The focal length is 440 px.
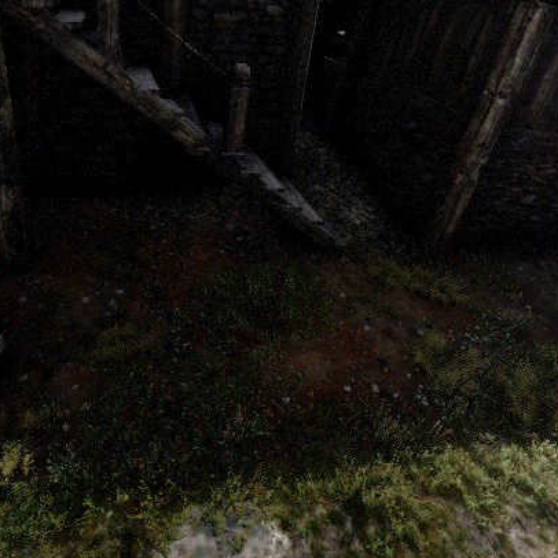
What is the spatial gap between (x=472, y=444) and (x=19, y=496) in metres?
5.01

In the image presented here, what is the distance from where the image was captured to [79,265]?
689 centimetres

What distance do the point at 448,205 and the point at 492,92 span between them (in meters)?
2.08

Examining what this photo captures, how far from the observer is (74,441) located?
470 cm

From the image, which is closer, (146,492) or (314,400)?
(146,492)

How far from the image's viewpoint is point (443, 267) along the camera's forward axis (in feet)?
29.8

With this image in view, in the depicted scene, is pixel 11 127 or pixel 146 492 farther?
pixel 11 127

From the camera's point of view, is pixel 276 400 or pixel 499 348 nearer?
pixel 276 400

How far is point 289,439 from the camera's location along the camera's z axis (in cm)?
521

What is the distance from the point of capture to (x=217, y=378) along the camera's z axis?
18.7 ft

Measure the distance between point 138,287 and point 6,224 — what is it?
2.18m

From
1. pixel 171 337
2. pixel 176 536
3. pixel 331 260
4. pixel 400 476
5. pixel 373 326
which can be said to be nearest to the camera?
pixel 176 536

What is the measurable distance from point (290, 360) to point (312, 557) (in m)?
2.47

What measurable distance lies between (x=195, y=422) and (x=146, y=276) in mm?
2857

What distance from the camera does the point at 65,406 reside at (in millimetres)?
4993

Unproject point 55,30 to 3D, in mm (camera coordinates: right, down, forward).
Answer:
(-2827, -3140, 4963)

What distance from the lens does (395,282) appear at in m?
8.24

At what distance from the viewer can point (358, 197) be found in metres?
10.3

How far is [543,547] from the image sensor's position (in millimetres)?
4917

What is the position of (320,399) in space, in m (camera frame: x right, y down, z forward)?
(0.49, 1.50, 5.93)

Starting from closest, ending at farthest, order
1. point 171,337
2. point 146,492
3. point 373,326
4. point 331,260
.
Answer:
1. point 146,492
2. point 171,337
3. point 373,326
4. point 331,260

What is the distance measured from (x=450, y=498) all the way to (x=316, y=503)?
4.75 feet

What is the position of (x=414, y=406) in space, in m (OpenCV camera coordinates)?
(1.70, 1.60, 6.19)
